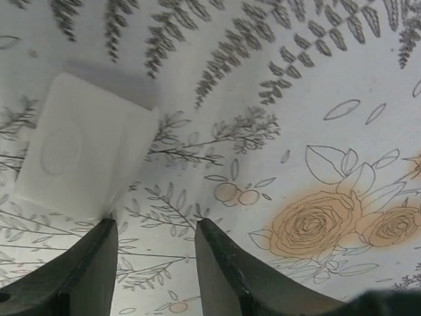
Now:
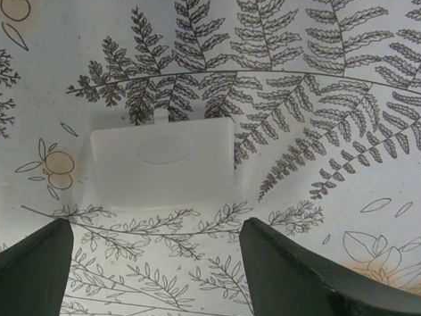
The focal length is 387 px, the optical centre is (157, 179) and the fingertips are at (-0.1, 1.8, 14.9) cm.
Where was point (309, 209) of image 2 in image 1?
[260, 118]
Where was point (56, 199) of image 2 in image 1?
out of view
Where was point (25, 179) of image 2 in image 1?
out of view
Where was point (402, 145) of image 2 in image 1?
[371, 24]
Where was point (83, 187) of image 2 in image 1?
out of view
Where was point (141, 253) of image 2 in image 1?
[62, 186]
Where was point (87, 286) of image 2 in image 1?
[6, 231]
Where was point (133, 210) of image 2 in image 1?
[39, 129]
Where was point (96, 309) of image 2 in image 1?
[24, 257]
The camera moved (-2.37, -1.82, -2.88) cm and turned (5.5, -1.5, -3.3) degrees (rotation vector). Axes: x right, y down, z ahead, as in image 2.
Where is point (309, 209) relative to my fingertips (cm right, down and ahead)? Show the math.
Match in image 1: (260, 118)
Lens distortion: small
With the camera's turn undone = (260, 118) rotated by (-5.5, 1.5, 3.3) degrees = (272, 162)
Parallax in y = 162 − 209 = -47 px
Pixels from centre = 162 − 179 = -17 px
Depth = (focal length × move down − pixels from centre × move ahead) / parallax = (387 × (-1.82) − (-17) × (-2.88)) / (-47) = (-704.34 − 48.96) / (-47) = -753.3 / (-47) = 16.0 cm
Right of the camera = (x − centre x) × depth / focal length = (309 − 157) × 16.0 / 387 = 6.3 cm
Down from the camera = (y − centre y) × depth / focal length = (209 − 179) × 16.0 / 387 = 1.2 cm
From the fingertips = (right, down, depth) − fingertips = (6.3, 1.2, 16.0) − (-0.1, 1.8, 14.9) = (6.4, -0.6, 1.1) cm
Between the fingers? no
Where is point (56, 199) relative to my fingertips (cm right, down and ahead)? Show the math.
Match in image 1: out of view, so can't triangulate
Estimated depth ≈ 14.7 cm
Right of the camera = (x − centre x) × depth / focal length = (56 − 157) × 14.7 / 387 = -3.8 cm
Down from the camera = (y − centre y) × depth / focal length = (199 − 179) × 14.7 / 387 = 0.8 cm
From the fingertips = (right, down, depth) − fingertips = (-3.8, 0.8, 14.7) − (-0.1, 1.8, 14.9) = (-3.7, -1.0, -0.2) cm
Between the fingers? maybe
